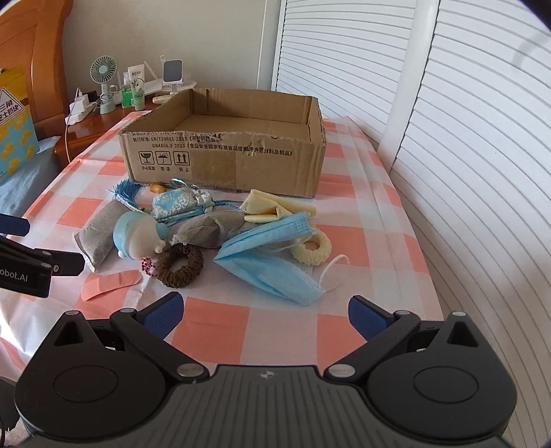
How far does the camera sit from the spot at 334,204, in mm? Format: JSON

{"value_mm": 310}

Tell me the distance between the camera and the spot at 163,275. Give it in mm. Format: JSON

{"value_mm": 209}

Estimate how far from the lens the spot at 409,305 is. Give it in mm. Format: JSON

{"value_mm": 213}

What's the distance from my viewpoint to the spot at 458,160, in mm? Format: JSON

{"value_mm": 290}

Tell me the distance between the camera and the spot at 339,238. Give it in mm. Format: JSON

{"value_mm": 269}

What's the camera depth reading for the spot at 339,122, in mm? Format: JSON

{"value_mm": 520}

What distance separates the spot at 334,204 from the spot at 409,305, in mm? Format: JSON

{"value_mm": 153}

